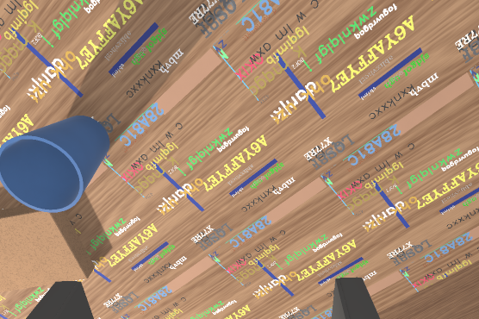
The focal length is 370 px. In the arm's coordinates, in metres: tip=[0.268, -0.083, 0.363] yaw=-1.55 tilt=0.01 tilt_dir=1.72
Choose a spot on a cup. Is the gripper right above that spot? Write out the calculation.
Cup: pixel (48, 166)
Spot straight below the gripper: (248, 90)
Gap right in the picture ≈ -0.203 m
Gap up in the picture ≈ -0.061 m
Picture right, in the arm's axes = (cos(yaw), sin(yaw)) = (cos(-1.55), sin(-1.55)) = (0.021, -1.000)
Picture up, in the arm's axes = (-sin(yaw), cos(yaw)) = (1.000, 0.021)
Move = gap right × picture right + gap up × picture up = -0.203 × (0.021, -1.000) + (-0.061) × (1.000, 0.021) = (-0.065, 0.202) m
New position = tip + move = (0.268, -0.083) + (-0.065, 0.202) = (0.203, 0.119) m
Distance to move = √((-0.065)² + 0.202²) = 0.212 m
Lined up (within 0.02 m)? 0.212 ≥ 0.02, so no
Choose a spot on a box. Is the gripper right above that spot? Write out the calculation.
Box: pixel (31, 250)
Spot straight below the gripper: (248, 90)
Gap right in the picture ≈ -0.272 m
Gap up in the picture ≈ -0.178 m
Picture right, in the arm's axes = (cos(yaw), sin(yaw)) = (cos(-1.55), sin(-1.55)) = (0.021, -1.000)
Picture up, in the arm's axes = (-sin(yaw), cos(yaw)) = (1.000, 0.021)
Move = gap right × picture right + gap up × picture up = -0.272 × (0.021, -1.000) + (-0.178) × (1.000, 0.021) = (-0.184, 0.268) m
New position = tip + move = (0.268, -0.083) + (-0.184, 0.268) = (0.084, 0.185) m
Distance to move = √((-0.184)² + 0.268²) = 0.325 m
Lined up (within 0.02 m)? 0.325 ≥ 0.02, so no
